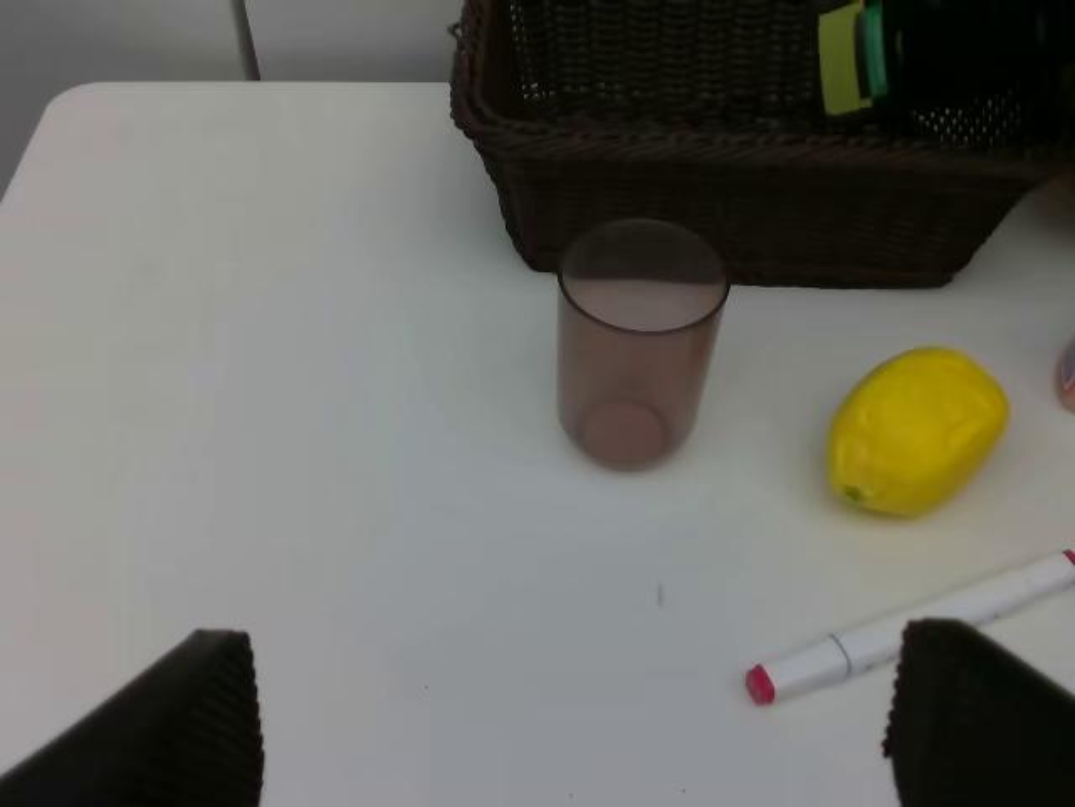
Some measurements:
Suppose the translucent brownish cup and the yellow lemon trade spots. Would the translucent brownish cup then be the one farther left in the image?
Answer:
No.
When the translucent brownish cup is spotted after the yellow lemon during a straight side-to-side glance across the photo, toward which side, right or left, is the glance moving?
Answer:
Left.
Cropping away the lower part of the picture bit by bit, which of the yellow lemon or the translucent brownish cup is the last to remain?
Answer:
The translucent brownish cup.
